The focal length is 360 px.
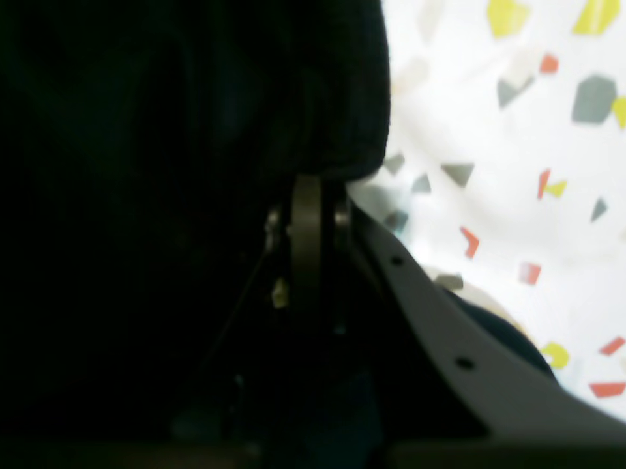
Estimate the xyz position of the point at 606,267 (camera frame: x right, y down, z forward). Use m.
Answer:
(0.098, 0.011, 0.118)

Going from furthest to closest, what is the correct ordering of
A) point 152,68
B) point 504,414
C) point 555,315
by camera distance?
point 555,315 > point 152,68 > point 504,414

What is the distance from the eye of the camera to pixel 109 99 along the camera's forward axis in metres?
0.100

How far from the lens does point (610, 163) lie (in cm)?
10.8

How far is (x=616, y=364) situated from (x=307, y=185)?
0.431 ft

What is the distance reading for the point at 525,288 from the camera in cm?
12.1

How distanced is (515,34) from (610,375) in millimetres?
124

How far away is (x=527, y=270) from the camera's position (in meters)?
0.119

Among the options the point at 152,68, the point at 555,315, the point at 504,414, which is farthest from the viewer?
the point at 555,315

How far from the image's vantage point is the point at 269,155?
10.5 cm

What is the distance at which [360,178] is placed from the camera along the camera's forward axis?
0.107 m

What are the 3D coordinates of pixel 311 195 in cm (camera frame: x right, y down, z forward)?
(0.0, -1.1, 9.6)

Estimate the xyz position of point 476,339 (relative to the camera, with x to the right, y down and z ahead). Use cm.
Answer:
(2.9, 1.9, 6.3)

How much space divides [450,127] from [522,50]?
0.028m

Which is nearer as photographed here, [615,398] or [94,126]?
[94,126]

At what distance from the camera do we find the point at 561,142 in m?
0.107

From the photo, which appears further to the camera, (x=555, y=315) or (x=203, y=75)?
(x=555, y=315)

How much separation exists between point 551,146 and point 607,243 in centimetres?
3.9

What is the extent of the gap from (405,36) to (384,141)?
0.096ft

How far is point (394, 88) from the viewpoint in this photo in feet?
0.342

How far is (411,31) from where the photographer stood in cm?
10.0
